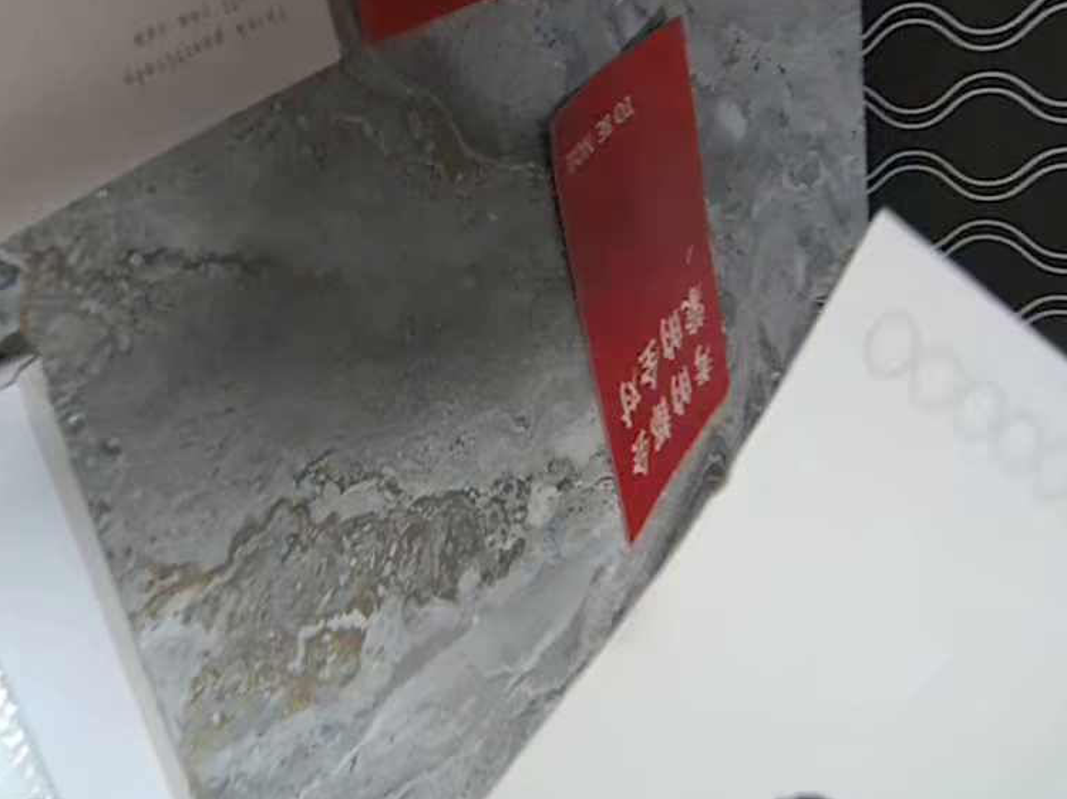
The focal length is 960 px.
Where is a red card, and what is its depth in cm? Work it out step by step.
Location: (618, 135)
Edge pixels: (613, 61), (669, 479)
Apparent size = sqrt((669 - 613)^2 + (479 - 61)^2) = 422 px
Actual size ≈ 13.9 cm
Depth = focal length * actual size / apparent size = 960 * 13.9 / 422 = 31.6 cm
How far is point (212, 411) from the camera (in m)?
0.18
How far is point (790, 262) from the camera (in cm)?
45.3
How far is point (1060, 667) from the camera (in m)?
0.14
